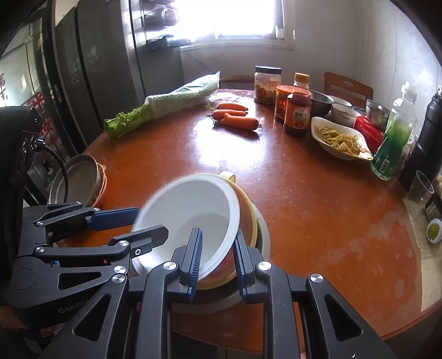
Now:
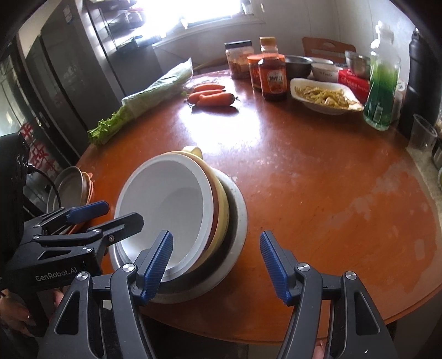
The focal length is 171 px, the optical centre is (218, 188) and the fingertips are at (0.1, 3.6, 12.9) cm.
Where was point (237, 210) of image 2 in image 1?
[262, 239]
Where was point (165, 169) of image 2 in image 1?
[200, 189]
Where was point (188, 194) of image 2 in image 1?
[214, 220]
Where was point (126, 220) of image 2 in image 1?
[153, 233]
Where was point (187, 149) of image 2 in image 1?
[225, 175]
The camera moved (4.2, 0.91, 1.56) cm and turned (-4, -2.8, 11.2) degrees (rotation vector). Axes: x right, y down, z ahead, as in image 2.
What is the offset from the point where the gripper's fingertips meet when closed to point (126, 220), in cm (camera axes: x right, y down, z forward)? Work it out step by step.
Match in image 1: (153, 233)
Lens distortion: too large to triangulate
Estimated depth: about 12.9 cm
Right of the camera: about -7.8 cm
Down from the camera: about 2.7 cm
From the fingertips = (right, down, depth) - fingertips = (-7.8, 2.7, 12.9) - (0.1, 3.6, 12.9) = (-7.9, -0.9, 0.0) cm
Would closing now pinch that exact spot? no
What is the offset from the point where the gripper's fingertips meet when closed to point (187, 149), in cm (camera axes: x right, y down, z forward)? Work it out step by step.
Match in image 1: (225, 175)
Lens distortion: small
Corrected for the turn = (225, 175) rotated by (4, 2.8, -11.2) degrees = (230, 161)
Disparity in x = 230 - 187 = 43 px
Pixels from centre = 230 - 218 = 12 px
Depth = (focal length * move right - pixels from centre * move ahead) / disparity = (171 * 4.2 - 12 * 1.56) / 43 = (718.2 - 18.72) / 43 = 699.48 / 43 = 16.3 cm
Right of the camera: about -3.0 cm
Down from the camera: about -3.9 cm
From the fingertips = (right, down, depth) - fingertips = (-3.0, -3.9, 16.3) - (0.1, 3.6, 12.9) = (-3.1, -7.5, 3.4) cm
Would closing now pinch that exact spot? no
